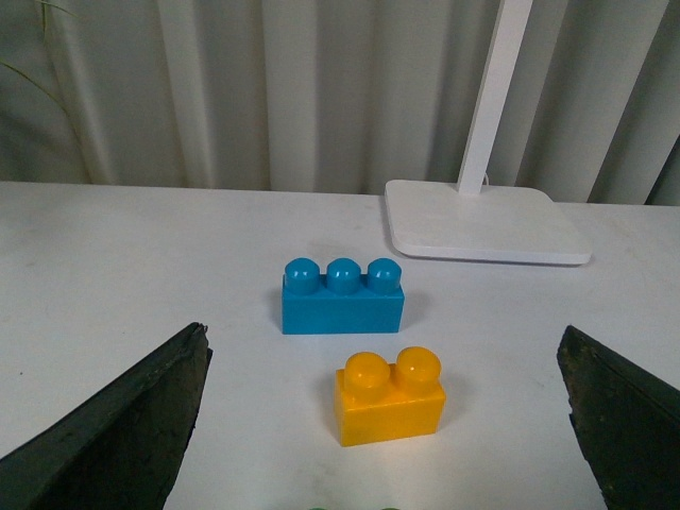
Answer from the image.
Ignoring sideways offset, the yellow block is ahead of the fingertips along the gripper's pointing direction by 9.5 centimetres.
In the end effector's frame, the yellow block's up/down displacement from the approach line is 12.9 centimetres down.
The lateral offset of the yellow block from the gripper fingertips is 1.7 centimetres right.
